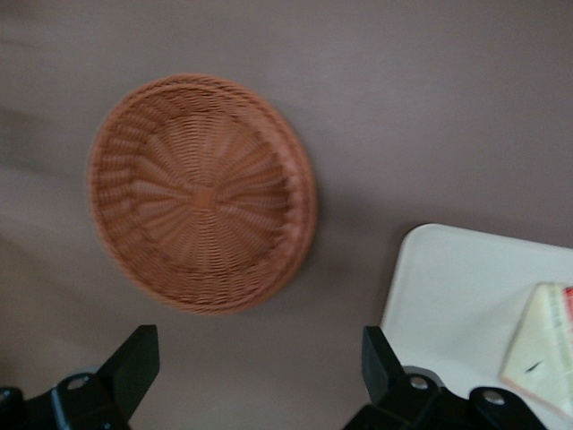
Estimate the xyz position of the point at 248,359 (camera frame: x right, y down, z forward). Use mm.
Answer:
(-61, 209, 517)

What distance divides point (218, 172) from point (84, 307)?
323mm

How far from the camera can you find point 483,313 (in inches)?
17.40

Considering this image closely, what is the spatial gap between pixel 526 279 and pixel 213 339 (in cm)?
43.0

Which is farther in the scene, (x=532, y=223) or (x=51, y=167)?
(x=51, y=167)

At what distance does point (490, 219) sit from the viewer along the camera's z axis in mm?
419

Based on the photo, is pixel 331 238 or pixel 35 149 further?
pixel 35 149

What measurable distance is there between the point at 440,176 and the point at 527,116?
112 mm

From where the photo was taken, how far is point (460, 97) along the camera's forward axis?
397mm

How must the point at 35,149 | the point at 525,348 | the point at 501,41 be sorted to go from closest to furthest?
the point at 501,41, the point at 525,348, the point at 35,149

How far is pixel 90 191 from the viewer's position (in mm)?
441

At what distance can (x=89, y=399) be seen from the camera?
97mm

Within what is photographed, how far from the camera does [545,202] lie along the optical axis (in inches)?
15.92

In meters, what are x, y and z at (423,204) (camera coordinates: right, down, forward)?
(0.167, -0.019, 0.428)

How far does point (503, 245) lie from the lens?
0.421 metres

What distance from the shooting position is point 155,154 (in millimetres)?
462

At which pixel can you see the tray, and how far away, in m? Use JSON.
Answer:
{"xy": [448, 287], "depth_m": 0.443}

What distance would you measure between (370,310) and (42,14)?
58.7 centimetres
